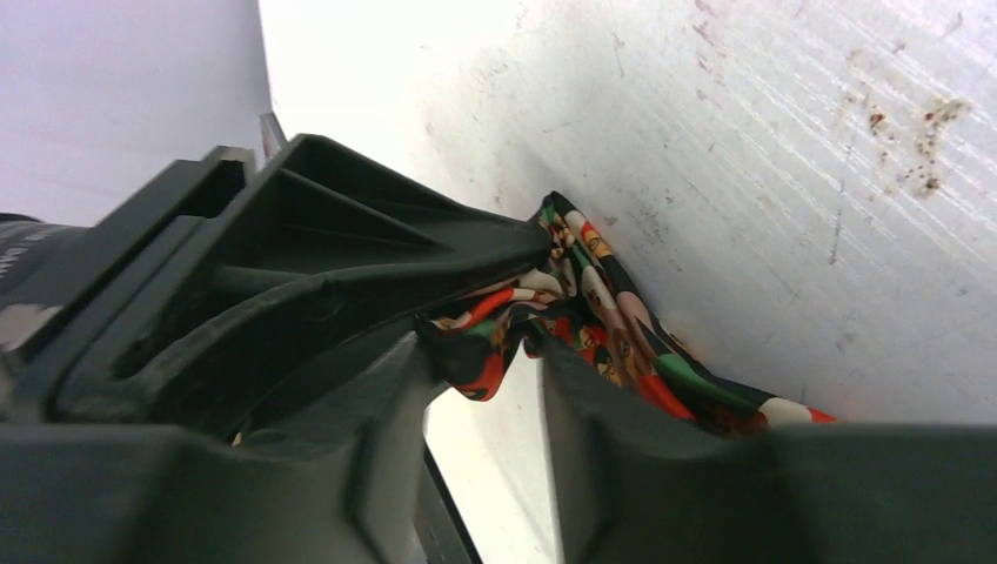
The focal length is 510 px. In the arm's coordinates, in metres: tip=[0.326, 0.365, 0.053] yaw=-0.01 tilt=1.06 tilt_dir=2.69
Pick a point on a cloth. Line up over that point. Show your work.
Cloth: pixel (573, 300)
Going straight down, the gripper lands at: (494, 340)
Error right in the image ≈ 0.004 m
Error up in the image ≈ 0.008 m
Image right, in the arm's axes = (cos(yaw), sin(yaw)) = (cos(-0.01), sin(-0.01)) = (1.000, -0.010)
Image up, in the arm's axes = (-sin(yaw), cos(yaw)) = (0.010, 1.000)
Move = error right × image right + error up × image up = 0.004 × (1.000, -0.010) + 0.008 × (0.010, 1.000) = (0.004, 0.008) m
New position = tip + move = (0.326, 0.365) + (0.004, 0.008) = (0.330, 0.373) m
Distance to move = √(0.004² + 0.008²) = 0.009 m
Already lined up (within 0.02 m)? 0.009 < 0.02, so yes
